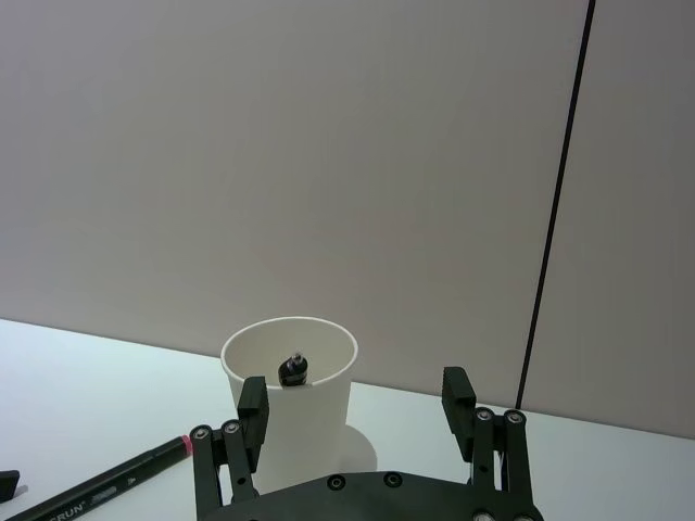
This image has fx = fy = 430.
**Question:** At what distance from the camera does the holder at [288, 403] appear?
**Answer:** Around 24.4 centimetres.

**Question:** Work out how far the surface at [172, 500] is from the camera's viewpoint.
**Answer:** The depth is 32.2 centimetres.

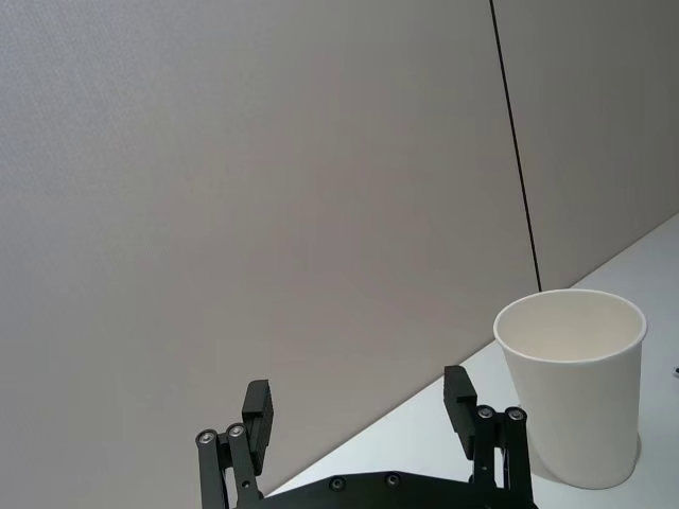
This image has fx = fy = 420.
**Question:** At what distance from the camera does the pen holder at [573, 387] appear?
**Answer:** Around 25.3 centimetres.

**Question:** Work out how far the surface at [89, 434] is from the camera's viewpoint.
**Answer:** The depth is 28.5 centimetres.

